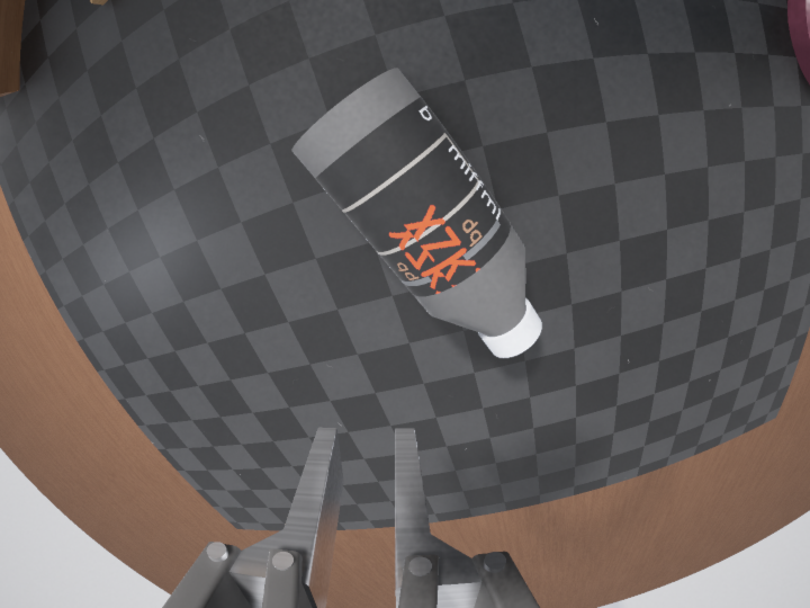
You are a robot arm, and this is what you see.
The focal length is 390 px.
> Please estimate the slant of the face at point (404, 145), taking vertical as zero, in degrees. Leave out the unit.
64
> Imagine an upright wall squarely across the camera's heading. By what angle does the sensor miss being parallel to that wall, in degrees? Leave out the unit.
60
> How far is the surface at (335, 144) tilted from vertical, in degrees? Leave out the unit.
77
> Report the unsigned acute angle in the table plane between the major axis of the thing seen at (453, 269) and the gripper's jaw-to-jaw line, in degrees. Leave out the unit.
53
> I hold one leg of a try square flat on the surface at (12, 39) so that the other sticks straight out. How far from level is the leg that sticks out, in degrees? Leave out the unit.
0
